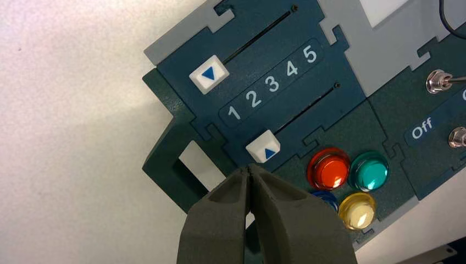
- If a spotlight sweeping sideways lit the bottom slider first and then the handle, which way was it moving, left or right?
- Left.
- Tapping the handle on its left side as the camera sees it: will that move the handle away from the bottom slider?
- No.
- If paint floods the photo upward from the bottom, does the matching top slider knob stay clear of it longer than the bottom slider?
- Yes.
- Scanning the photo from top to bottom, which of the bottom slider or the matching top slider knob would you reach last?
- The bottom slider.
